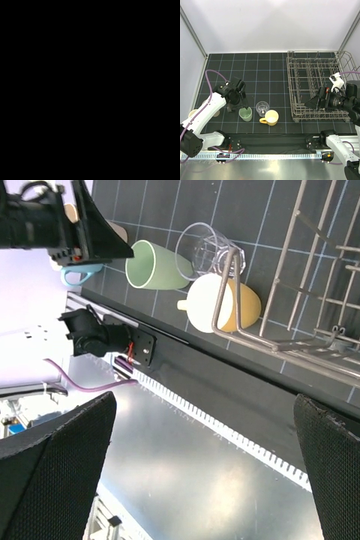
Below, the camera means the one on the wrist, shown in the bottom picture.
<question>Tell me how much farther the gripper must advance to line up with the yellow mug at (x=204, y=302). [centimeters]</question>
<answer>24.3</answer>
